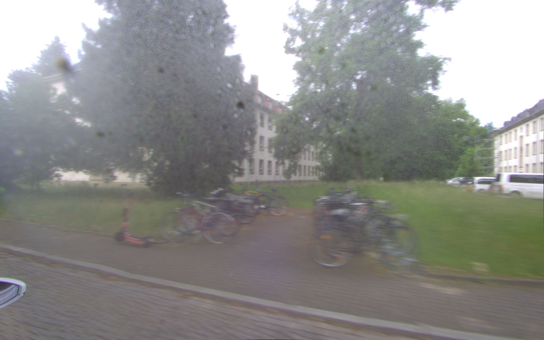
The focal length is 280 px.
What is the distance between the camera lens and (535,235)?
16.3 feet

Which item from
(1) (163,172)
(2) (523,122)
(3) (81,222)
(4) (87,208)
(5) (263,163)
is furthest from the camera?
(2) (523,122)

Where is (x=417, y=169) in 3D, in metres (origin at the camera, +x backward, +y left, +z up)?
(-35.21, -18.38, 0.73)

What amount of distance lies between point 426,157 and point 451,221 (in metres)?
32.1

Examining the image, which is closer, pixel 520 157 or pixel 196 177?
pixel 196 177

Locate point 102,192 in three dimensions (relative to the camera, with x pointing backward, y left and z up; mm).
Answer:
(-16198, 9878, -973)

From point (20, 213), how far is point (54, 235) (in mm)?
4182

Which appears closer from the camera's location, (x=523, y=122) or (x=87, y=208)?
(x=87, y=208)

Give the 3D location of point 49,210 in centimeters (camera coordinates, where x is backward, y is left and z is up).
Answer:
(-978, 784, -121)

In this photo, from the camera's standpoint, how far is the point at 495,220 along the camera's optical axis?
5643mm

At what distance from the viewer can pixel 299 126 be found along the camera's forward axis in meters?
28.4

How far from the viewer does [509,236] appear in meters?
4.92

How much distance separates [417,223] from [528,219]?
8.66ft

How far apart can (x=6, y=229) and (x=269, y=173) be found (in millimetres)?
38084

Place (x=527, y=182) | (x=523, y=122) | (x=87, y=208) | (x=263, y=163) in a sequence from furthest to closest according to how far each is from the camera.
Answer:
1. (x=523, y=122)
2. (x=263, y=163)
3. (x=527, y=182)
4. (x=87, y=208)

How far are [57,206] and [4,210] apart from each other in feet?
8.57

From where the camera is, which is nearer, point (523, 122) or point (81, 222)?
point (81, 222)

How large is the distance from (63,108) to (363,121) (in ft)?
70.8

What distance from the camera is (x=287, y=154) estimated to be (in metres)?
26.5

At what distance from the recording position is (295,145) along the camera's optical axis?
79.8 ft

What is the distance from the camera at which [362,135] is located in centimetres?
2312

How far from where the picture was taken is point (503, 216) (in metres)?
5.10

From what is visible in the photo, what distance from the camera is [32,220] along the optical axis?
914cm
